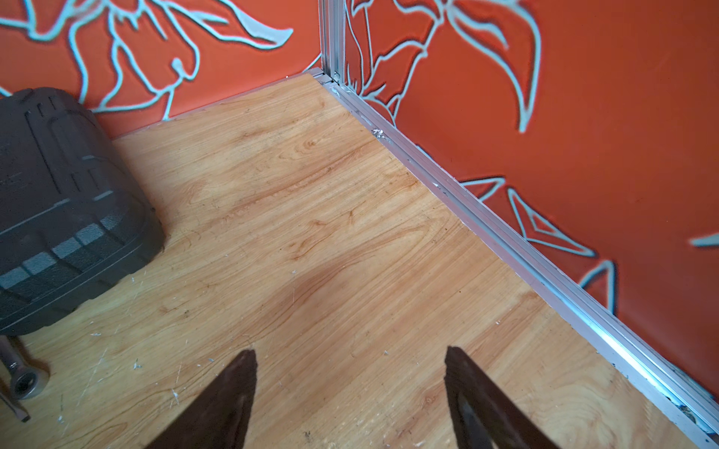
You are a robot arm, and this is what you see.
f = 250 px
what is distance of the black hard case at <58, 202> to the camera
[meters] 0.207 meters.
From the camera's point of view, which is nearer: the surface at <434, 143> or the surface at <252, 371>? The surface at <252, 371>.
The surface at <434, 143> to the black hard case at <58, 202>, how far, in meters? 0.428 meters.
